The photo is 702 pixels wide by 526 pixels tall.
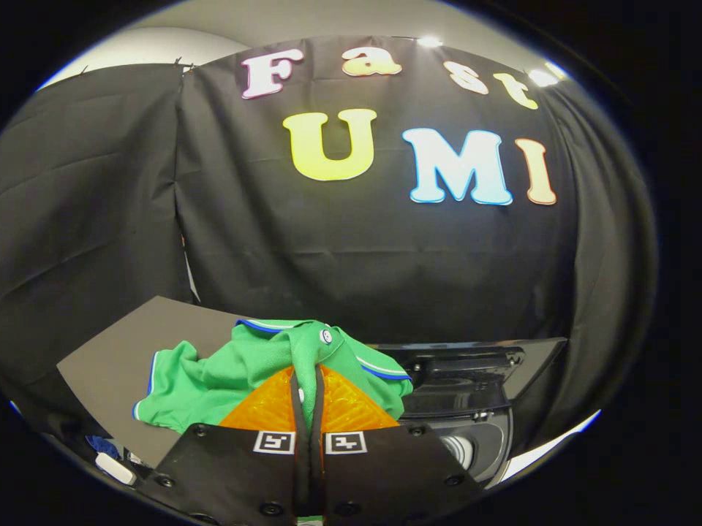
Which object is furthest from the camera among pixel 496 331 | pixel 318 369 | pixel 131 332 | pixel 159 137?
pixel 496 331

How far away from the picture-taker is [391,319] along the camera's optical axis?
0.896m

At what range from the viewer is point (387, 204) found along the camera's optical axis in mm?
777

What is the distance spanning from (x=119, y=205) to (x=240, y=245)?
0.507 meters

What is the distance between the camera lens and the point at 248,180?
2.498 ft

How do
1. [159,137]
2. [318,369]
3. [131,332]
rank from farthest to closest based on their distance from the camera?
[159,137] > [131,332] > [318,369]

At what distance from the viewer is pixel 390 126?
688 mm

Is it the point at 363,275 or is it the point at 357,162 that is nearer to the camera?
the point at 357,162

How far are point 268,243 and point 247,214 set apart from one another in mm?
151

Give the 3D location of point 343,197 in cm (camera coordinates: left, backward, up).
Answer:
(2.1, -79.1, 25.6)

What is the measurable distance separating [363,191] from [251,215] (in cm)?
41.2

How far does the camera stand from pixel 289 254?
2.852 ft

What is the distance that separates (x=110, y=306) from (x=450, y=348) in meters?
0.943

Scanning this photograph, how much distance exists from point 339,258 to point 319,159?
41.3 cm

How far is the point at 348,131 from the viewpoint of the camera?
28.11 inches

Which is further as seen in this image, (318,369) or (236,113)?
(236,113)

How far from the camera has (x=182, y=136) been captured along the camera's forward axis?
0.624m

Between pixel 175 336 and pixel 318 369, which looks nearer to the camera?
pixel 318 369

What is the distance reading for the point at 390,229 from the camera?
79.9 centimetres

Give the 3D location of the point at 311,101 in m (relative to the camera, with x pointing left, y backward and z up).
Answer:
(0.111, -0.675, 0.680)

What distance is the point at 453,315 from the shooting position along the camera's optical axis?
2.767ft

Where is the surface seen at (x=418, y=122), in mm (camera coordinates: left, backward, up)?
(-253, -657, 544)

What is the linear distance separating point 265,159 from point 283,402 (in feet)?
2.843
